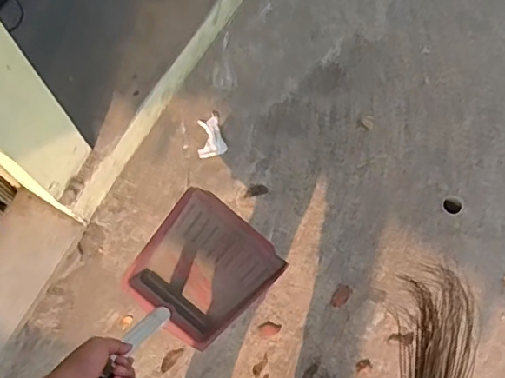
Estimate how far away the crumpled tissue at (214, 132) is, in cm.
160.9
